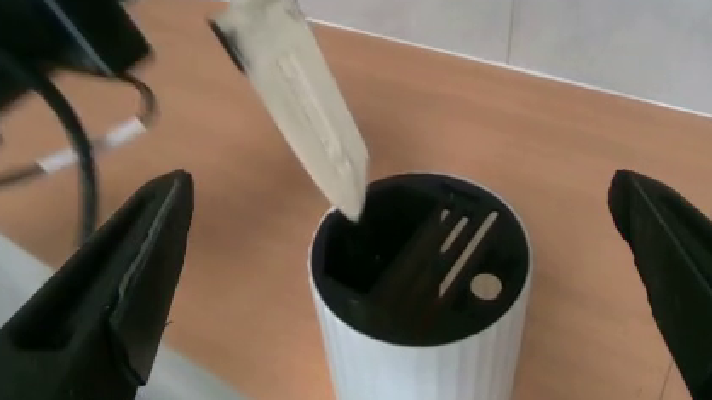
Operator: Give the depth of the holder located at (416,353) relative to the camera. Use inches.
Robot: 13.3
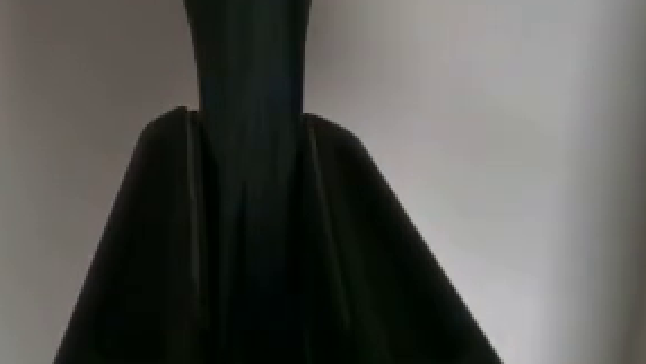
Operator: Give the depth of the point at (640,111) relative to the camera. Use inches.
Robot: 9.9
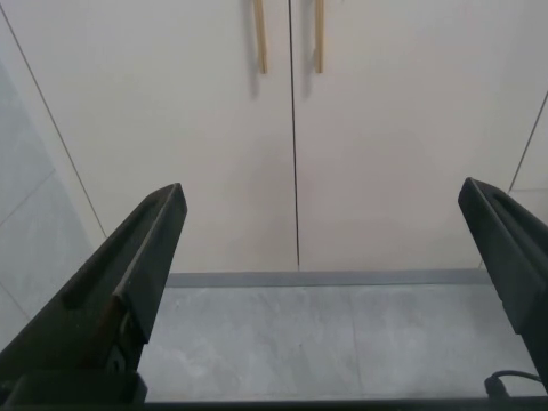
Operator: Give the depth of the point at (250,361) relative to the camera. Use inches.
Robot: 32.5
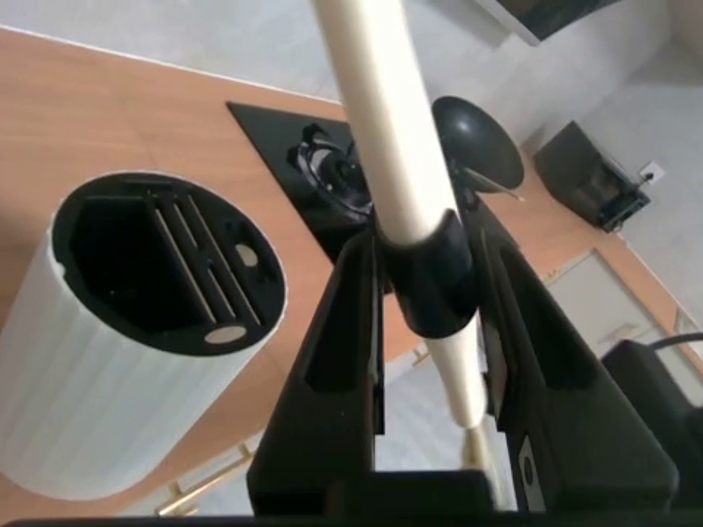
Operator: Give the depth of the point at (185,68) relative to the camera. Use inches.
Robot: 33.4
